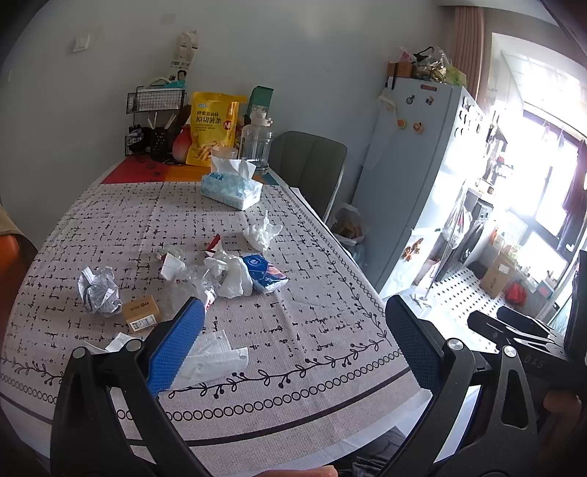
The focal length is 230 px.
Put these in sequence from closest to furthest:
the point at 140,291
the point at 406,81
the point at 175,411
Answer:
the point at 175,411 → the point at 140,291 → the point at 406,81

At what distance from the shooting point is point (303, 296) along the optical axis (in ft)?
1.13

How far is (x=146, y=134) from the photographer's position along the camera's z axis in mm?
761

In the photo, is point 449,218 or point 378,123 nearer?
point 378,123

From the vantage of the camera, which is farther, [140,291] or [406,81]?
[406,81]

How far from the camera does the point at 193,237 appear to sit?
40.5 cm

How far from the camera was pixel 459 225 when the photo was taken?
1.41 metres

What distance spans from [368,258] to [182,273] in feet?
4.33

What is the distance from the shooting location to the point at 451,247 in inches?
59.91

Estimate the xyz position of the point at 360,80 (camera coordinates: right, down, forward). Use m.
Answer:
(0.402, -0.921, 1.069)

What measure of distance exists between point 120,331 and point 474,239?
8.022 feet

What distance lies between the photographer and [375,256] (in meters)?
1.37

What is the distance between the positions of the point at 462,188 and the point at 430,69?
35.26 inches

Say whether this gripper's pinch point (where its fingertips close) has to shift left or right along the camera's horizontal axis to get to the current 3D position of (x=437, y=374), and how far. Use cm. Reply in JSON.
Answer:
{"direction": "right", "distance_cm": 5.2}

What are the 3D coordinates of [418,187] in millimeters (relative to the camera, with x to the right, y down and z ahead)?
(674, -257, 1066)

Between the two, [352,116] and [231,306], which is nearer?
[231,306]

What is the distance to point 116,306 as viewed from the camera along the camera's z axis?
0.645ft

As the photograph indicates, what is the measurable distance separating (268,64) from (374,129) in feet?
2.54

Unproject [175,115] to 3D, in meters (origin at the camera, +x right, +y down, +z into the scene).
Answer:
(-0.494, -0.504, 0.758)

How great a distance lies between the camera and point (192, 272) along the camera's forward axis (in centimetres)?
28.3

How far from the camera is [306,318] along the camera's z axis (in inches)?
12.11

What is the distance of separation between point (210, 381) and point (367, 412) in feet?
0.60

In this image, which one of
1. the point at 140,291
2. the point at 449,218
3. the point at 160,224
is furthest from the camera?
the point at 449,218

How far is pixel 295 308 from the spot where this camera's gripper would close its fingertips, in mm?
202

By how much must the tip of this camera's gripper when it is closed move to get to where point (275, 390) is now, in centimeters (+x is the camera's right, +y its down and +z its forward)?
(-1.9, 13.6, 7.5)

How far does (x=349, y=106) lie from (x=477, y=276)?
8.300ft

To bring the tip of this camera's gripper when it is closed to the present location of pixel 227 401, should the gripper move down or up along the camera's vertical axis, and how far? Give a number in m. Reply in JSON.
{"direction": "down", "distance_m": 0.138}
